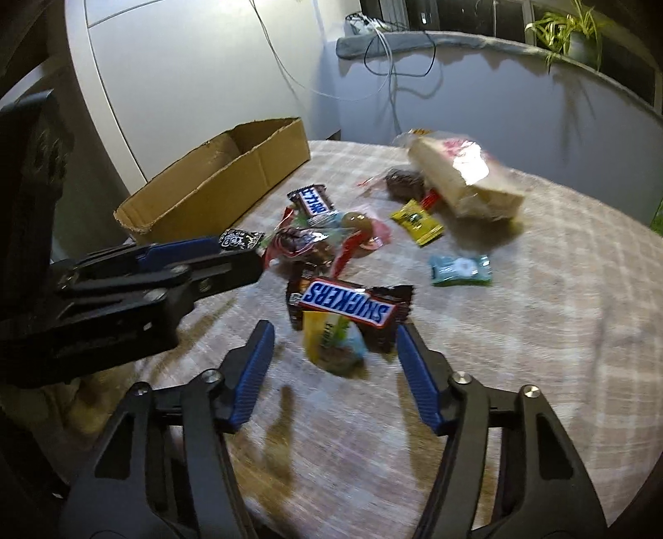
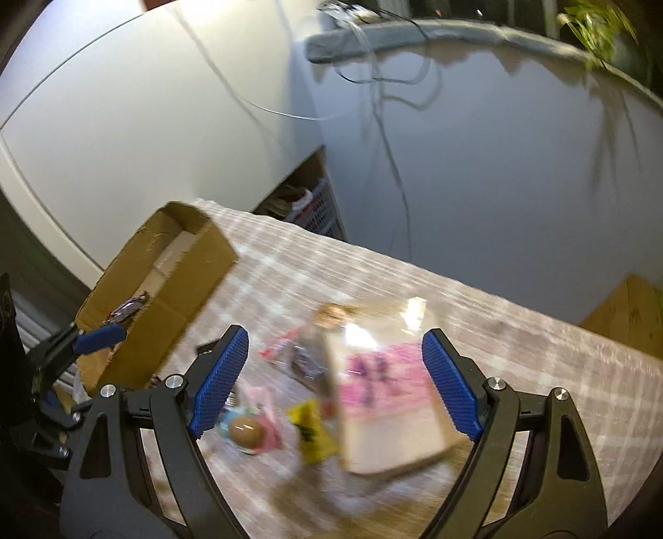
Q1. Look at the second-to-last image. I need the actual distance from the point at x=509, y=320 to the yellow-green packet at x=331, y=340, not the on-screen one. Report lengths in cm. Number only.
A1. 12.1

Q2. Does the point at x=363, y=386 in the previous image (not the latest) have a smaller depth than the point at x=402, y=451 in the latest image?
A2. No

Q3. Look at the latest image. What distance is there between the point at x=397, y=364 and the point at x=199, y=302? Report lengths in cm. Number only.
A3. 22.8

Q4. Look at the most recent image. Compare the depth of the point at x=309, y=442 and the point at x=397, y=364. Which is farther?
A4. point at x=309, y=442

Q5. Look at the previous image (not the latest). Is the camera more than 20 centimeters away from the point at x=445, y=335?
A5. No

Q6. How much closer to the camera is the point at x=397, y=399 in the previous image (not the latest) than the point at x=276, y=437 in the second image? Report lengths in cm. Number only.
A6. 3.5

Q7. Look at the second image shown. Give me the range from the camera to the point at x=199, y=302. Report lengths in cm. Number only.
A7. 26.1

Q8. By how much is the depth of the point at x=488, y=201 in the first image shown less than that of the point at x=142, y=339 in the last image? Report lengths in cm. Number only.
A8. 3.7

